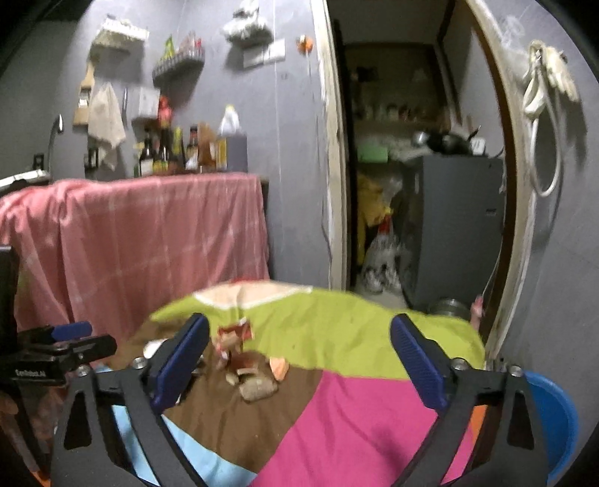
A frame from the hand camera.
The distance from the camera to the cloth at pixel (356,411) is 17 centimetres.
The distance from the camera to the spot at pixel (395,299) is 130 centimetres.
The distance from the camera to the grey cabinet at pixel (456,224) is 90 centimetres.
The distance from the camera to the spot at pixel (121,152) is 65 centimetres.
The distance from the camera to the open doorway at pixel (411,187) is 113 centimetres.
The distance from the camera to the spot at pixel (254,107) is 70 centimetres.
